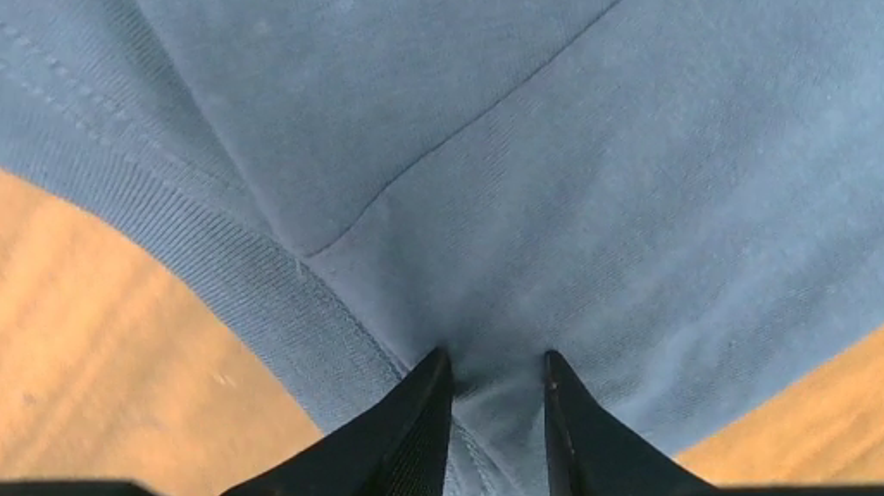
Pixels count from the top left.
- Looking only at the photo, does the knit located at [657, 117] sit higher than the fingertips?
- Yes.
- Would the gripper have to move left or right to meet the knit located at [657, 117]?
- Right, that's it.
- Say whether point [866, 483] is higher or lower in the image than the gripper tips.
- In the image, point [866, 483] appears lower than the gripper tips.
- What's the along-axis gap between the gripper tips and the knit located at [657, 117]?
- About 1.7 centimetres, forward only.
